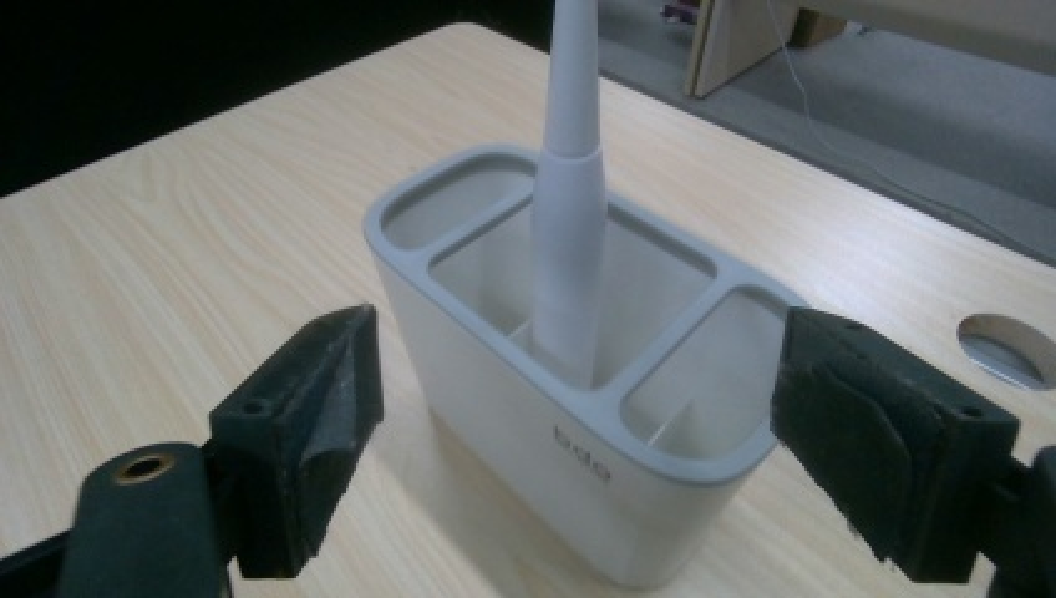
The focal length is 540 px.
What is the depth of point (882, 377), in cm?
7.3
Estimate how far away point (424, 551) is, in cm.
22.2
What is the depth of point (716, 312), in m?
0.17
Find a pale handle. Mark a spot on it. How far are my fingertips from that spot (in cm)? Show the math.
Where the fingertips would meet: at (570, 330), depth: about 11.2 cm
Pale handle: at (571, 198), depth: about 15.2 cm
Ahead = object depth - fingertip depth = 15.2 - 11.2 = 4.0 cm
Right of the fingertips: about 0.4 cm
Down from the fingertips: about -3.5 cm
Total distance = sqrt(ahead^2 + right^2 + down^2) = sqrt(4.0^2 + 0.4^2 + (-3.5)^2) = 5.3 cm
